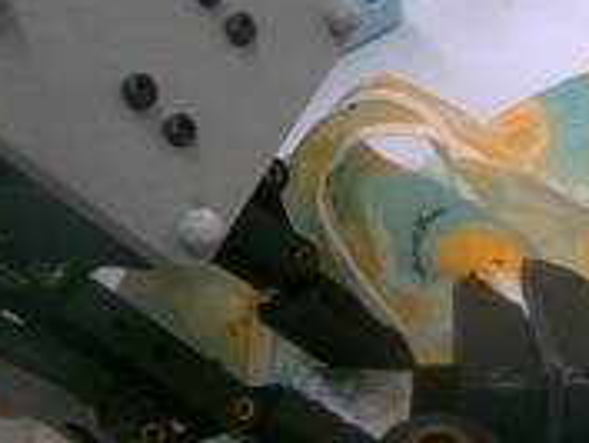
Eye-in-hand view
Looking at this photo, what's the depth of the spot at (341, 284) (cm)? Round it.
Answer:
19
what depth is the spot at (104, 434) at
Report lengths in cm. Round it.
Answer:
16
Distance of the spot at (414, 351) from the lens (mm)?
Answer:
201
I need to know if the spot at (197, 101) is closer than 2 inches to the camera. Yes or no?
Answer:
No.
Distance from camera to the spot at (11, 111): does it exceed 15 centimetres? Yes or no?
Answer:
No.
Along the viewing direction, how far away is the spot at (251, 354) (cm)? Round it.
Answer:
22
